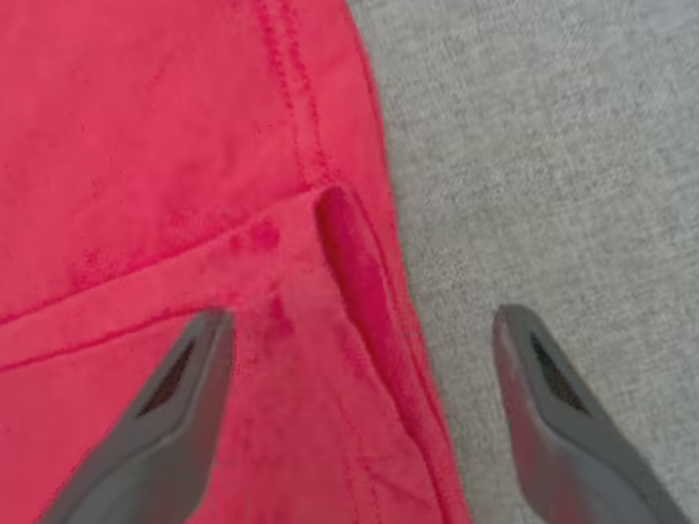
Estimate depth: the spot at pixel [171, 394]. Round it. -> About 9 cm from the camera.
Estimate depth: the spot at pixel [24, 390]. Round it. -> About 15 cm from the camera.
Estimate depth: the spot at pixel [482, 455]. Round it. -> About 13 cm from the camera.
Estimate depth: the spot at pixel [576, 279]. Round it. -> About 13 cm from the camera.
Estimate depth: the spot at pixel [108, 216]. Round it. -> About 15 cm from the camera.
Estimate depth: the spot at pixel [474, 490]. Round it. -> About 13 cm from the camera.
